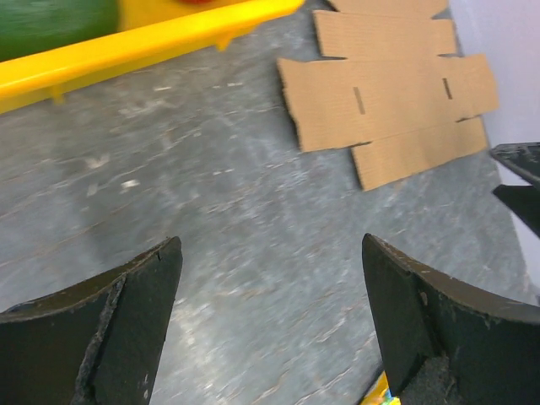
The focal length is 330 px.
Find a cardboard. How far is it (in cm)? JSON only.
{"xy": [386, 160], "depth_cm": 36.2}
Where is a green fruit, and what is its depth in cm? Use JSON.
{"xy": [35, 25], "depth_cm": 16.1}
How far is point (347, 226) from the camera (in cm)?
32.3
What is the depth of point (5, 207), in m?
0.189
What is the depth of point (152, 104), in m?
0.240
